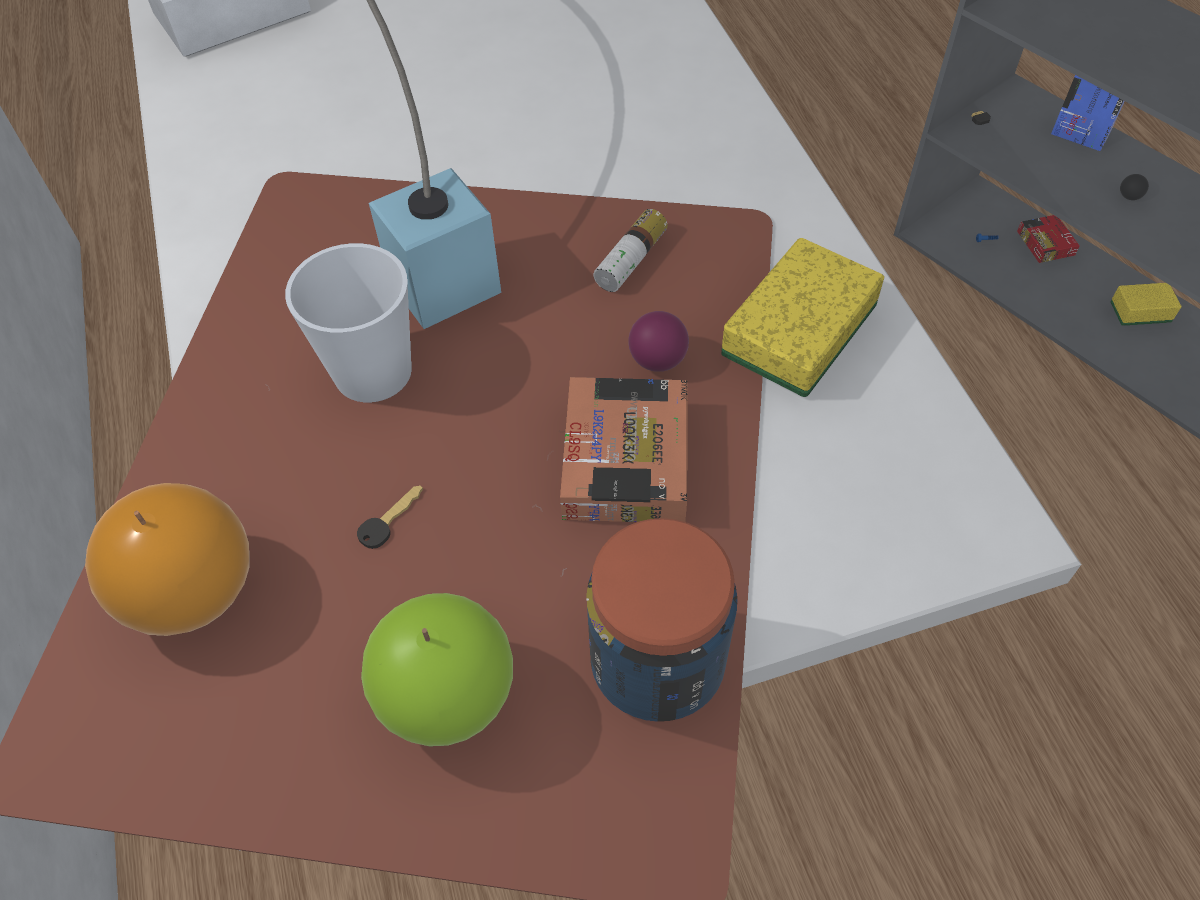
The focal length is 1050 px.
Question: From the camera's viewpoint, is the jar at (660, 618) closer in than the spot at (323, 508)? Yes or no?
Answer: Yes.

Question: Work out whether the sponge at (801, 316) or the spot at (1156, 318) is the more distant one.
Answer: The spot at (1156, 318).

Question: Can you measure the cup at (352, 301) to the key at (382, 524)? (Unit: millimeters)
Answer: 156 mm.

Question: which of the spot at (391, 722) and the cup at (352, 301) does the camera see from farther away
Answer: The cup at (352, 301).

Question: So how far away from us is the key at (382, 524) in this picture? (Unit: millimeters)
Answer: 637 mm.

Question: Depth to the spot at (840, 597), please. (Unit: millimeters)
Answer: 610 mm.

